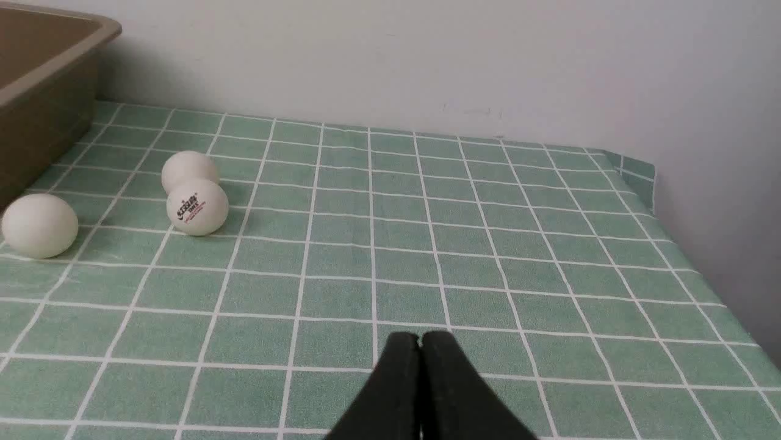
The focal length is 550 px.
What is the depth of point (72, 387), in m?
0.274
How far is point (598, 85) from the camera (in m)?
0.560
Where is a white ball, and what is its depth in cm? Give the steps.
Location: (39, 219)
Opposite edges: (39, 194), (39, 258)
Size in the image = 258 - 194 = 64 px
True size ≈ 3.9 cm
Depth = focal length × true size / size in the image = 550 × 3.9 / 64 = 33.5 cm
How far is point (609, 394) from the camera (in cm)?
31.8
